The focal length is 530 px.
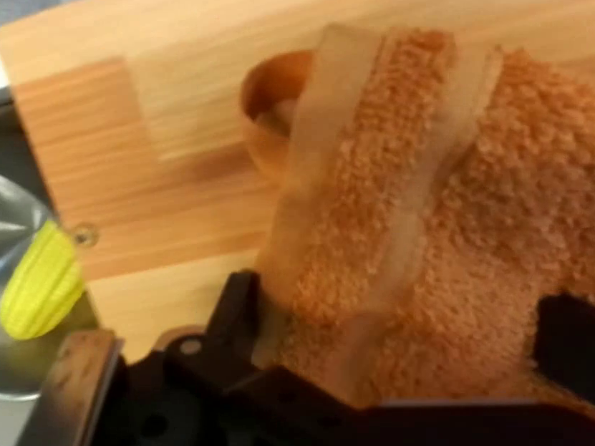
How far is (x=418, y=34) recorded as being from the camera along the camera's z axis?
0.125 meters

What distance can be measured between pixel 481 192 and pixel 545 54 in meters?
0.038

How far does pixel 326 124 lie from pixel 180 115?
0.141 feet

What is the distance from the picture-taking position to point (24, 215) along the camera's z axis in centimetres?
27.3

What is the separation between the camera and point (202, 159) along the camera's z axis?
152mm

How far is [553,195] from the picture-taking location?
0.125 metres

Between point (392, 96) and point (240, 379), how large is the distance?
2.93 inches

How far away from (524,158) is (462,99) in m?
0.021

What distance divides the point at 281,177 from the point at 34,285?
0.572 feet

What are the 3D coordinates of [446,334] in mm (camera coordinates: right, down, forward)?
(38, 29, 134)

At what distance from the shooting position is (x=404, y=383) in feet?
0.457

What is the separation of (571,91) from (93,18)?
0.123 m

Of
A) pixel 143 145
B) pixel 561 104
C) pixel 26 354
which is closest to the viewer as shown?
pixel 561 104

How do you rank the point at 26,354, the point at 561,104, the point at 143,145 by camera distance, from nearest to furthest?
the point at 561,104 < the point at 143,145 < the point at 26,354

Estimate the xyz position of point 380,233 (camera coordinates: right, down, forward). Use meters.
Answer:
(0.021, 0.003, 0.132)

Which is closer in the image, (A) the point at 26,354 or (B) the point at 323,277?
(B) the point at 323,277

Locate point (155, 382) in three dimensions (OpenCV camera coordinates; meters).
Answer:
(-0.028, 0.032, 0.105)

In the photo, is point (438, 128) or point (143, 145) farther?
point (143, 145)

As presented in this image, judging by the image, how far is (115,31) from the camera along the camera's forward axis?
0.470 feet

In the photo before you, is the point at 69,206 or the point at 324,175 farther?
the point at 69,206

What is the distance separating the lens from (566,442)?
79 mm

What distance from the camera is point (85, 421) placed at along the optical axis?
0.286 feet

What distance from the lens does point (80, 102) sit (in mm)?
152
